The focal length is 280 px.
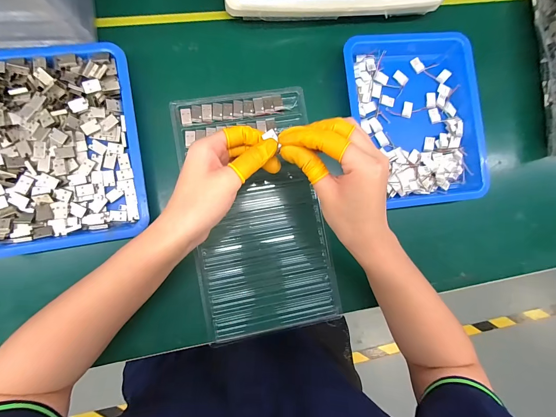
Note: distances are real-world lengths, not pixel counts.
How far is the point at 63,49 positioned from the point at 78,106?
6.2cm

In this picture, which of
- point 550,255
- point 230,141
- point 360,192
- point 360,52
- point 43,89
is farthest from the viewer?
point 550,255

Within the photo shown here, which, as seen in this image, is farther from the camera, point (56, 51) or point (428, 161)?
point (428, 161)

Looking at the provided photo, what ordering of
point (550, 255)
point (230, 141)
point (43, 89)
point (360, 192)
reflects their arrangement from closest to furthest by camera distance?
point (360, 192), point (230, 141), point (43, 89), point (550, 255)

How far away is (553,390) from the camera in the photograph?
53.31 inches

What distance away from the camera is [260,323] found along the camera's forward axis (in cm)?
35.2

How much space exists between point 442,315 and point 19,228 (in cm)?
46.3

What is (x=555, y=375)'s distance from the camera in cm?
132.7

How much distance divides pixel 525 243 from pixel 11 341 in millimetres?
609

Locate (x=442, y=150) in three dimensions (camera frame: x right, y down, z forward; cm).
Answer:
(21.7, -7.6, 37.4)

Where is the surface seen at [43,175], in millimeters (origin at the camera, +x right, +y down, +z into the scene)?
(-251, -35, 305)

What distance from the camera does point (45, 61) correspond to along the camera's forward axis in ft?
1.00

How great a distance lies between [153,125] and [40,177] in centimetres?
13.0

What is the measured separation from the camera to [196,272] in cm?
34.4

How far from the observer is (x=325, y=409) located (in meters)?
0.26

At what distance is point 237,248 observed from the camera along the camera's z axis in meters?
0.35

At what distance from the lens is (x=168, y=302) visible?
336mm

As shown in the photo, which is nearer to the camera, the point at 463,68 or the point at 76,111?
the point at 76,111

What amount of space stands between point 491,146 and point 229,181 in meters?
0.42

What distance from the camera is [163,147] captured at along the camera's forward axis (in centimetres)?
33.2

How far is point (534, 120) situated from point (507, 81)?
7.0 centimetres

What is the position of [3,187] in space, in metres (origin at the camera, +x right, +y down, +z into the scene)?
(-0.290, -0.022, 0.301)

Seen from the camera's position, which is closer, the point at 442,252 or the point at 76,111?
the point at 76,111
